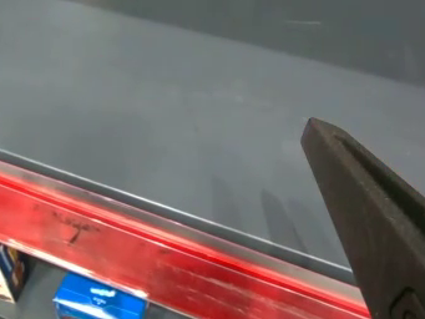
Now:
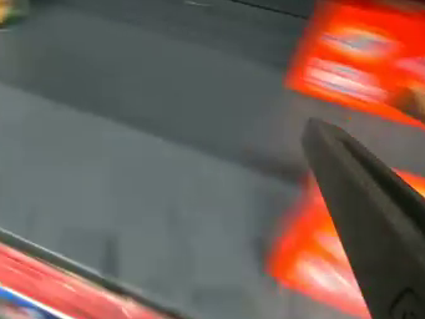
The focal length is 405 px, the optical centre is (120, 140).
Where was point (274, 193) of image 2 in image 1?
out of view
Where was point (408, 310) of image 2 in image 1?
on the gripper
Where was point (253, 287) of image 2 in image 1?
out of view
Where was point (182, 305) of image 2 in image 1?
out of view
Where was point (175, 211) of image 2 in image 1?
out of view
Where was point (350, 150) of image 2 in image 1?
on the gripper
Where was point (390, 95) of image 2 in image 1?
out of view
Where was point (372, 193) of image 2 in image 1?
on the gripper
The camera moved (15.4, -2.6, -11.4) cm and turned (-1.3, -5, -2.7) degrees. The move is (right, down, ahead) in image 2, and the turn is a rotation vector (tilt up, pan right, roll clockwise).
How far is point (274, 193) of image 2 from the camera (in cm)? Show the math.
Match in image 1: out of view, so can't triangulate
Depth by eye ≈ 32.5 cm
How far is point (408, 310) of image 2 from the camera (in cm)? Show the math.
Match in image 1: it moves with the camera, so can't triangulate
Depth by eye ≈ 7.7 cm
